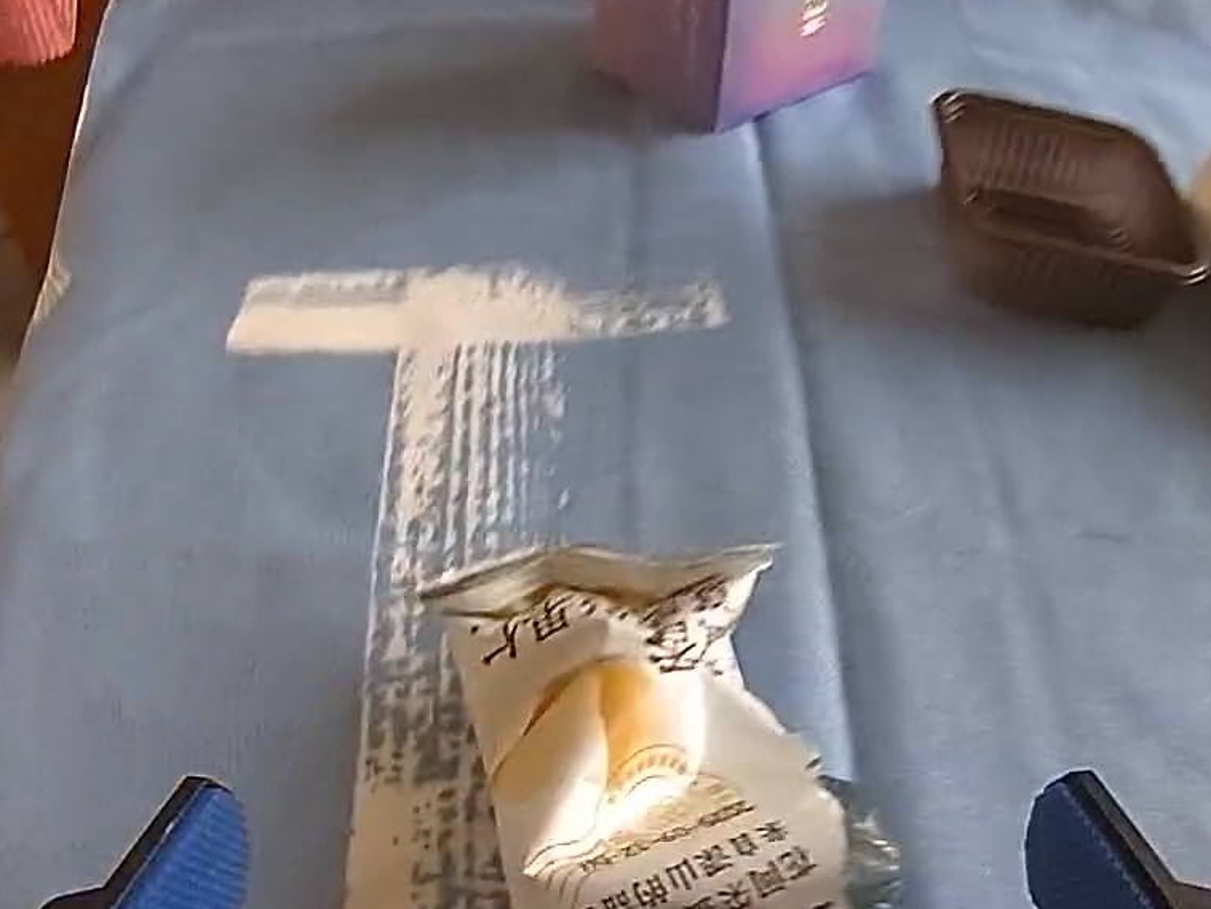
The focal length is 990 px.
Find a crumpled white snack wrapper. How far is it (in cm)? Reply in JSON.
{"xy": [655, 805], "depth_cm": 13.2}
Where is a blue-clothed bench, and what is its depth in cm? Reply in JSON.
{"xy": [1112, 591], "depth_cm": 18.3}
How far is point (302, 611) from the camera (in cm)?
17.8
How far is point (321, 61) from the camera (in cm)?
29.4
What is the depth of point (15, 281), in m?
1.096
